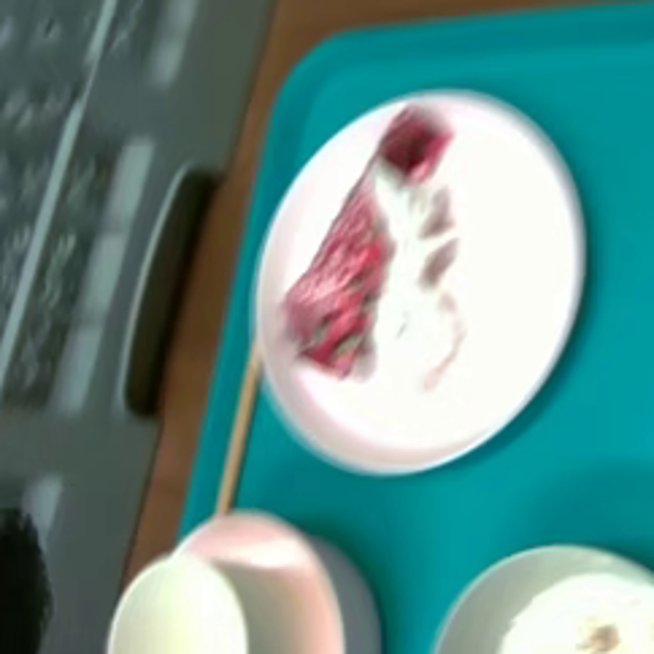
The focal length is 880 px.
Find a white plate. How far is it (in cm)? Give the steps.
Position in the image: (379, 422)
Edge pixels: (418, 95), (418, 468)
Size in the image = 468 - 95 = 373 px
Physical size ≈ 18.5 cm
Depth = focal length · physical size / size in the image = 880 · 18.5 / 373 = 43.6 cm
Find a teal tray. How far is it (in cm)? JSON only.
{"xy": [644, 463], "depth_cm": 36.5}
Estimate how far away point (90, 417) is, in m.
0.476
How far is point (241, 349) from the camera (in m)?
0.484
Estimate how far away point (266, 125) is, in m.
0.537
